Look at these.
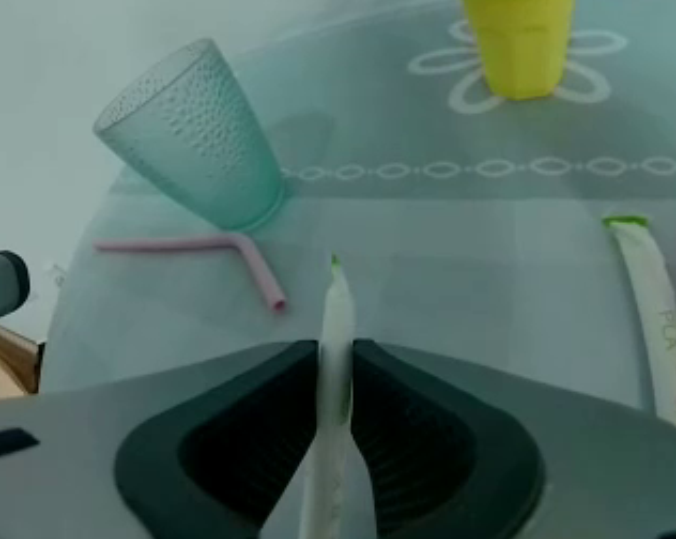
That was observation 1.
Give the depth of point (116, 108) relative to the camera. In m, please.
About 0.144m.
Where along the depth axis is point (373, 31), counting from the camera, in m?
About 0.279m.
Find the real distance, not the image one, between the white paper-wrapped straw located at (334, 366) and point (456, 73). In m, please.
About 0.206m.
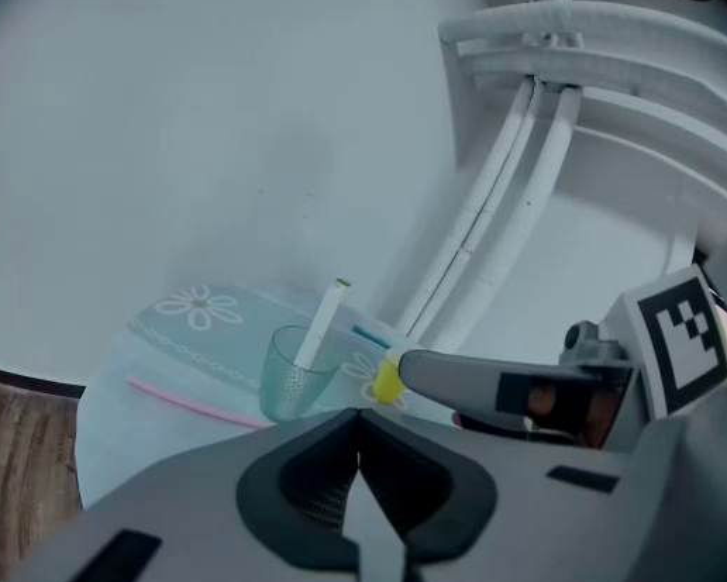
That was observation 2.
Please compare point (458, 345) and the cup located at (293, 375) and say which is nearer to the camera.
The cup located at (293, 375).
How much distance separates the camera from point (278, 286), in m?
About 0.583m.
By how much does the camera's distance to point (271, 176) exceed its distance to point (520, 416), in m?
About 0.502m.
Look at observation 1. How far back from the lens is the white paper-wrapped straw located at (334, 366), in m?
About 0.110m.
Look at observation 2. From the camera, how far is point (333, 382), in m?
About 0.323m.
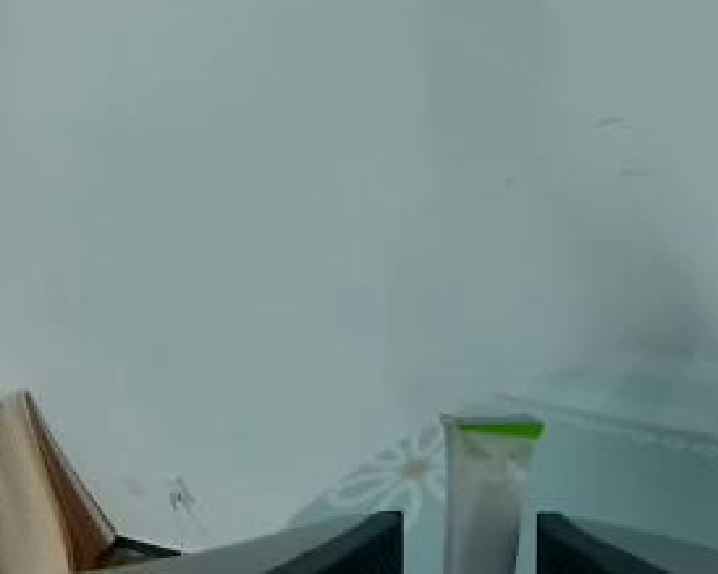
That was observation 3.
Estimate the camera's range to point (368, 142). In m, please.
About 0.618m.
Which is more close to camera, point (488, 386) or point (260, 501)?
Point (488, 386).
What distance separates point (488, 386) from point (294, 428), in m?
About 0.425m.
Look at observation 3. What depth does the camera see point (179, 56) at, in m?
About 0.732m.
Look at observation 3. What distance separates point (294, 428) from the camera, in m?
About 0.816m.
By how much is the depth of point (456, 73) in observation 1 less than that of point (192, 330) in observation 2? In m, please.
0.064m.
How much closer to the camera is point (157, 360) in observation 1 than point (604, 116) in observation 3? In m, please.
0.291m.
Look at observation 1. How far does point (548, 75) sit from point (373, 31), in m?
About 0.217m.
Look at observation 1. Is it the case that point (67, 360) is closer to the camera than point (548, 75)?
No.
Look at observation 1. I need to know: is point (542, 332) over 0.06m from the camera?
Yes.
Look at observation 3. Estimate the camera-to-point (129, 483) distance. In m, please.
About 1.212m.
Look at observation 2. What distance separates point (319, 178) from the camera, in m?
About 0.668m.
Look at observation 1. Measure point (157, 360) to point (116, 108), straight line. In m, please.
About 0.143m.
